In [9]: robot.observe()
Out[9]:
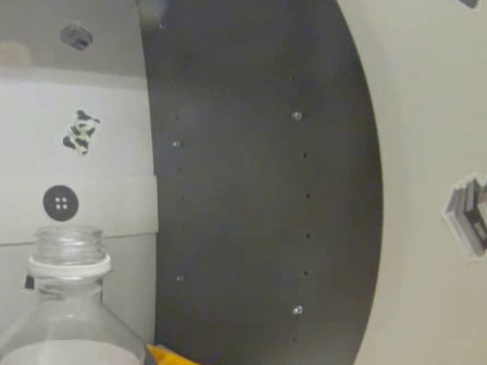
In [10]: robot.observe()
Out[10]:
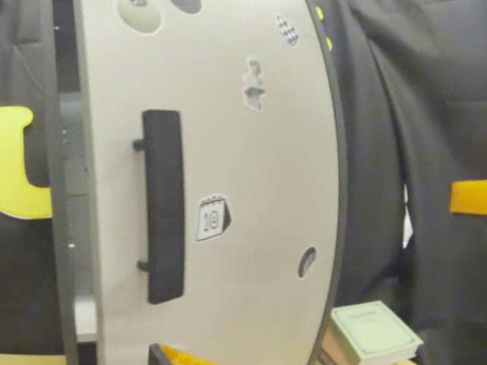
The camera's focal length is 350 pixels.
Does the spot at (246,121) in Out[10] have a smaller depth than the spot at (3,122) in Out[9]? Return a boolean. false
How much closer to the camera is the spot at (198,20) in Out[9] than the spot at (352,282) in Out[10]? 75 cm
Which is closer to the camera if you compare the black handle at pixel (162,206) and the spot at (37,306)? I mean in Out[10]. the black handle at pixel (162,206)
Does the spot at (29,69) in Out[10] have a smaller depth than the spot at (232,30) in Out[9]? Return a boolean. false
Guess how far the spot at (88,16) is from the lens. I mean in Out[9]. roughly 37 cm
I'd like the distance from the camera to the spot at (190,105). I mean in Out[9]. roughly 37 cm
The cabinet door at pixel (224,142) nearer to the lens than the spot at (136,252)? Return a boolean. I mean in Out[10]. false
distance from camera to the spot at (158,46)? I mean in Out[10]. roughly 36 cm
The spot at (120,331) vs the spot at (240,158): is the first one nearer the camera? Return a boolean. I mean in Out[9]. true
